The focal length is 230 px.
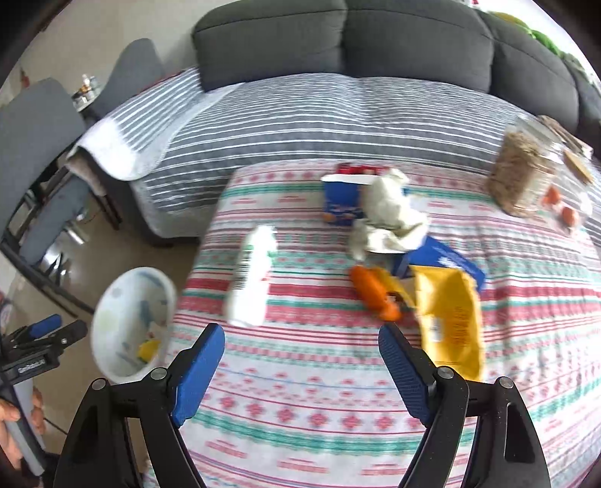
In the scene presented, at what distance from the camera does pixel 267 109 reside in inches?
16.80

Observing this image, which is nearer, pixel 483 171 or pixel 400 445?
pixel 400 445

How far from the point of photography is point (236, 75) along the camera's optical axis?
0.67 metres

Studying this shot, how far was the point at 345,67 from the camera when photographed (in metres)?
0.63

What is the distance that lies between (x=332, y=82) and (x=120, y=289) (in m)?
0.72

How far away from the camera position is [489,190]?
284 millimetres

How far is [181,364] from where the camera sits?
73mm

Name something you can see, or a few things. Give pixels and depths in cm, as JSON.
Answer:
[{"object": "yellow foil packet", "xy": [451, 320], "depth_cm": 17.1}, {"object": "tabletop", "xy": [339, 415], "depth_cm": 15.6}, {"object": "blue carton", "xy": [343, 200], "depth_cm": 25.5}]

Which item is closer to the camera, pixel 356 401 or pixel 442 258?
pixel 356 401

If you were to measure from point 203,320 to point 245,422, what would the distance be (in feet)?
0.39

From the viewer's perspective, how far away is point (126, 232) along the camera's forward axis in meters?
0.91

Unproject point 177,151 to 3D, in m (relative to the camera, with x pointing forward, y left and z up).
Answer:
(0.431, 0.265, 0.206)

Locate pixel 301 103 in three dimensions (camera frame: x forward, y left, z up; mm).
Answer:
(420, -1, 289)

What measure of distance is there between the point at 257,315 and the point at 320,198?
0.18 meters

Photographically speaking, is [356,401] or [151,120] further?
[151,120]

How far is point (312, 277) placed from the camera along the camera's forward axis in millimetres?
246

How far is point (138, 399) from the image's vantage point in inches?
2.00

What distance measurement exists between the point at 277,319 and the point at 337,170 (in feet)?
0.62
